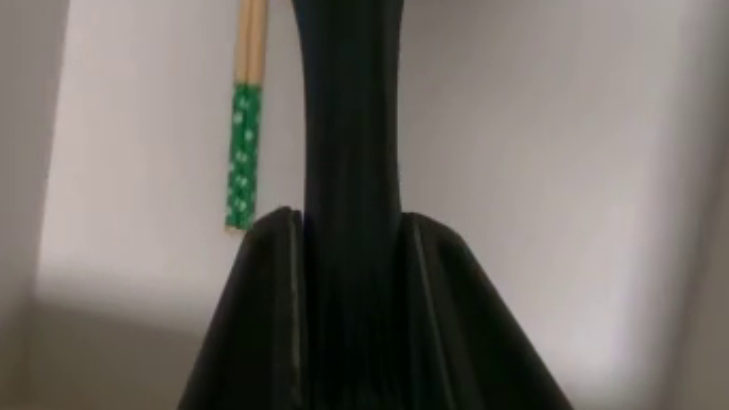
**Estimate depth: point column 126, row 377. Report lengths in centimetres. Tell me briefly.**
The depth is 35.4 cm.

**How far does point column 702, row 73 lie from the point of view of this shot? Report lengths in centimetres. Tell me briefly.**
Roughly 31.5 cm from the viewpoint.

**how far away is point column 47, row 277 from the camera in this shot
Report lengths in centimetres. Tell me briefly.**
I'd say 36.2 cm.

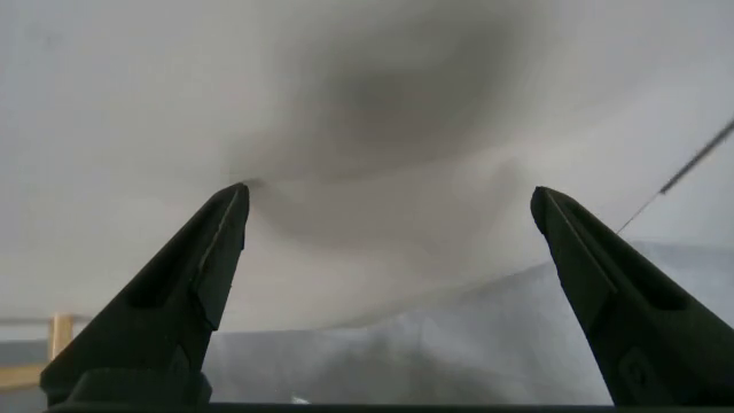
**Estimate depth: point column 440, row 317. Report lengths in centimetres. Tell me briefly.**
The depth is 67.4 cm.

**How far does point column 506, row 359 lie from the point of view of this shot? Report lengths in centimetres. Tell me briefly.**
Roughly 61.1 cm from the viewpoint.

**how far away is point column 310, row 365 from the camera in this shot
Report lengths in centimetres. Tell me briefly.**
I'd say 74.9 cm.

